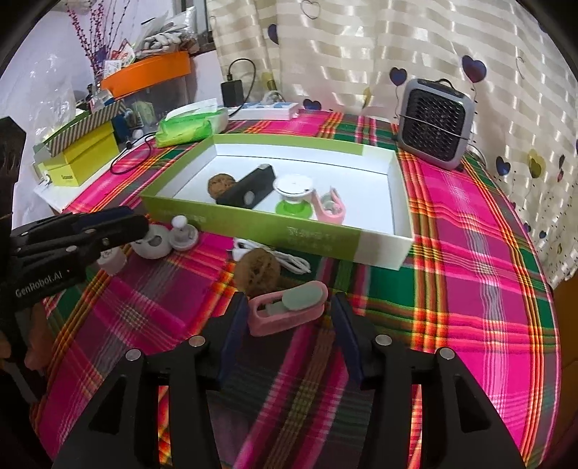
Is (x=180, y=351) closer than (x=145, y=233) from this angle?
Yes

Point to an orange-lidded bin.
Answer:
[151,70]

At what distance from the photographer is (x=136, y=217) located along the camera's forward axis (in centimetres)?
13.2

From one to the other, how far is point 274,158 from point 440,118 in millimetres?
255

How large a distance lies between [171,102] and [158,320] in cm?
61.5

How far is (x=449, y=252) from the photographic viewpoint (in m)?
0.165

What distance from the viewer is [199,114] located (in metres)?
0.344

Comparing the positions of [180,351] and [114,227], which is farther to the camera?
[114,227]

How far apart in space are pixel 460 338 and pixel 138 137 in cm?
71.7

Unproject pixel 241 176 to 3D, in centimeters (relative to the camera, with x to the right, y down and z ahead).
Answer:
(-5.5, -7.8, 25.2)

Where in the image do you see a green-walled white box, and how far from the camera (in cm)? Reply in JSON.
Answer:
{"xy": [252, 224], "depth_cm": 16.2}

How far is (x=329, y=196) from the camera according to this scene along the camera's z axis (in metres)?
0.194

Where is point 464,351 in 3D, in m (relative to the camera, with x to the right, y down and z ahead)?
(0.124, 0.077, 0.105)

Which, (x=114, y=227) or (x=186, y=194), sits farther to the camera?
(x=186, y=194)

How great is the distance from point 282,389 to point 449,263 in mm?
166

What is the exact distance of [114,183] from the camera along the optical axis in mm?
287

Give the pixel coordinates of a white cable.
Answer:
[289,261]

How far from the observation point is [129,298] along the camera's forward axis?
0.473ft

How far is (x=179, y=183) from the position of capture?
0.235 metres

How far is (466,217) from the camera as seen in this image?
197 millimetres
